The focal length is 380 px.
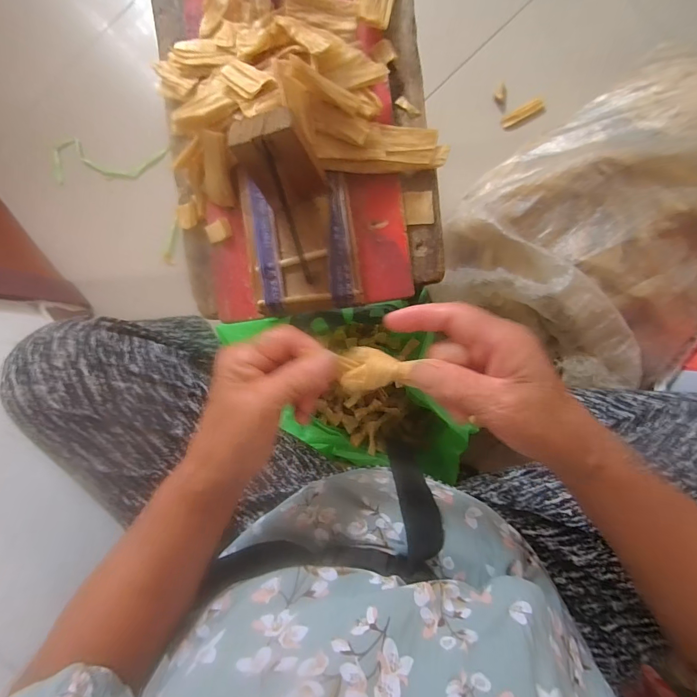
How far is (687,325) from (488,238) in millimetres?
317

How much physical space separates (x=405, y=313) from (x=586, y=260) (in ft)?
1.310

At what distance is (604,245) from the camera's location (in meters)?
0.504

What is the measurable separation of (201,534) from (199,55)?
374 mm

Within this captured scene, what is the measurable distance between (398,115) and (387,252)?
0.120 m

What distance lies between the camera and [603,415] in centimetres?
43.4

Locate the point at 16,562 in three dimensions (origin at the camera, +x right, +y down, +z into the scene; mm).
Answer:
(-362, 233, 414)

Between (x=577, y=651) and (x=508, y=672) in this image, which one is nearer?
(x=508, y=672)

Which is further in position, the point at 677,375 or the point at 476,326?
the point at 677,375

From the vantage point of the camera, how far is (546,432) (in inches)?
8.59

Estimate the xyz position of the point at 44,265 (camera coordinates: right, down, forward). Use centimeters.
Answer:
(-67.8, -18.6, 84.6)

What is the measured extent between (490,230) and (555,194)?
0.328ft

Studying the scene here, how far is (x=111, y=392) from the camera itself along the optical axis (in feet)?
1.101

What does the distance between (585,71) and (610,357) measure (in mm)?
580

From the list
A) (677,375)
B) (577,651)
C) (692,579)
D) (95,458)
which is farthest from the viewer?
(677,375)

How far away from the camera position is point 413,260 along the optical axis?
1.052 ft

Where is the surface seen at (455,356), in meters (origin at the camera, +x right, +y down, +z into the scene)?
(0.068, 0.005, 0.241)

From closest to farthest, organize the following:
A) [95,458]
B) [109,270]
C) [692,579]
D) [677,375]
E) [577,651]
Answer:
[692,579], [577,651], [95,458], [677,375], [109,270]

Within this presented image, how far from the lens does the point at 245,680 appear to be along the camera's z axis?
7.88 inches

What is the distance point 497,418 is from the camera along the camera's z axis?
21.7 cm

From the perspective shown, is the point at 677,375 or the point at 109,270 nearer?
the point at 677,375

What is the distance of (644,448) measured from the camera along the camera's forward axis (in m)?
0.366

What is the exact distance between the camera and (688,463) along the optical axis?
333mm
